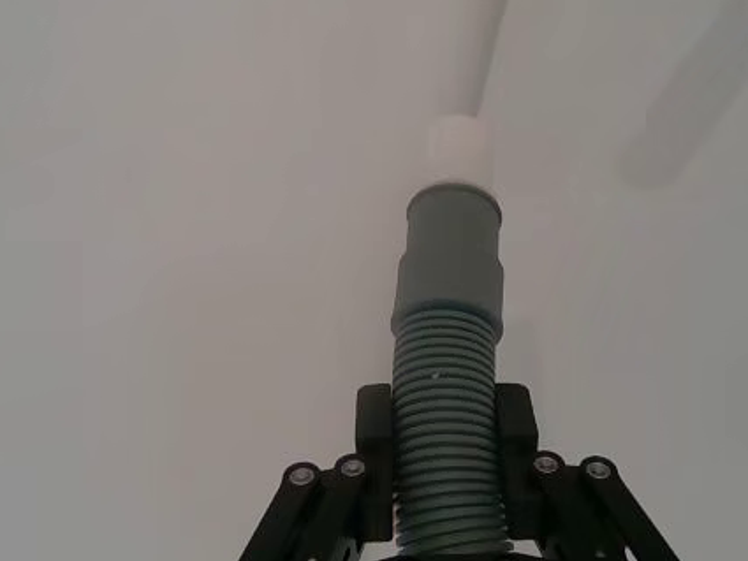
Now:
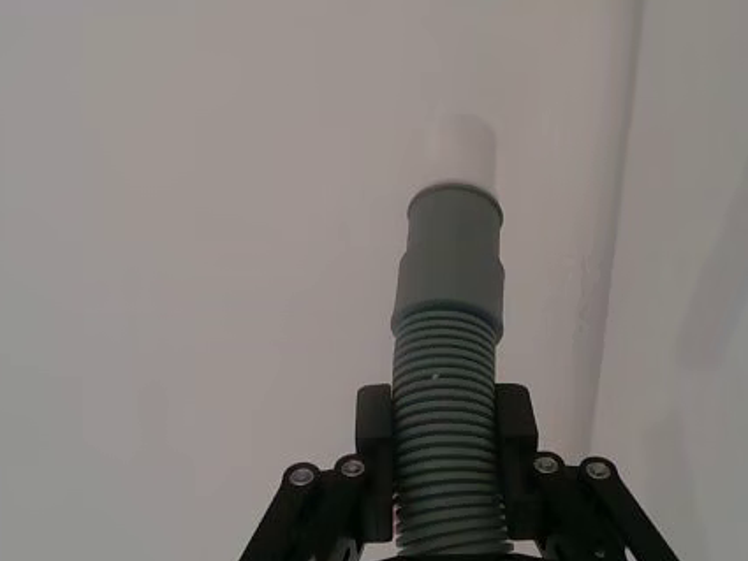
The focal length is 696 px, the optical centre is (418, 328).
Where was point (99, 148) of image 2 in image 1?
out of view
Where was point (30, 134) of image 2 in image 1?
out of view
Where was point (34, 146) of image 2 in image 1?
out of view
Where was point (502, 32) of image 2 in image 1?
out of view
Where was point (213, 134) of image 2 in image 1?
out of view
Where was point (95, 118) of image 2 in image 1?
out of view
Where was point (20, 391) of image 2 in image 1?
out of view
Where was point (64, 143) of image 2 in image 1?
out of view
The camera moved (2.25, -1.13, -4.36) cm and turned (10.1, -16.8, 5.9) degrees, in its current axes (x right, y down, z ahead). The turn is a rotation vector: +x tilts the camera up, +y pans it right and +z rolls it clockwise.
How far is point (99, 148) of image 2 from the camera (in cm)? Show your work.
In image 1: out of view, so can't triangulate
Depth by eye ≈ 41.6 cm
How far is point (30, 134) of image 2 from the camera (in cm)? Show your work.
In image 1: out of view, so can't triangulate
Depth by eye ≈ 41.3 cm
